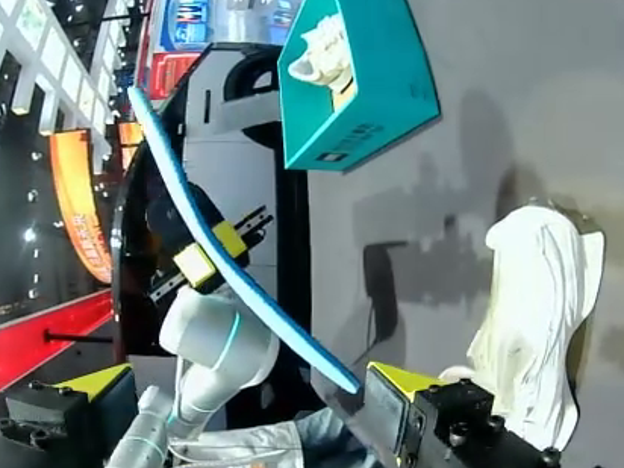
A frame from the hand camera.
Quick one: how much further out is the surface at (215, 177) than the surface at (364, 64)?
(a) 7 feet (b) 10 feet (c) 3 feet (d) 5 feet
(a)
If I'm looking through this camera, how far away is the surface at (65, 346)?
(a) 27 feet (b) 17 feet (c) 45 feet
(b)
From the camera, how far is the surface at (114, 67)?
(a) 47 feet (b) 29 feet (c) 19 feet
(c)
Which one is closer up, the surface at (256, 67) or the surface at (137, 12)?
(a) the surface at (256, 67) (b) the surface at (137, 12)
(a)
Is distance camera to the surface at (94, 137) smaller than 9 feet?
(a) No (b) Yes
(a)
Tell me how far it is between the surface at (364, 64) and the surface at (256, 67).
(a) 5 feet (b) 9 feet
(b)
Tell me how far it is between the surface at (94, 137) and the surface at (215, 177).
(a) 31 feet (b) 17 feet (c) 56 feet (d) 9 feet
(b)
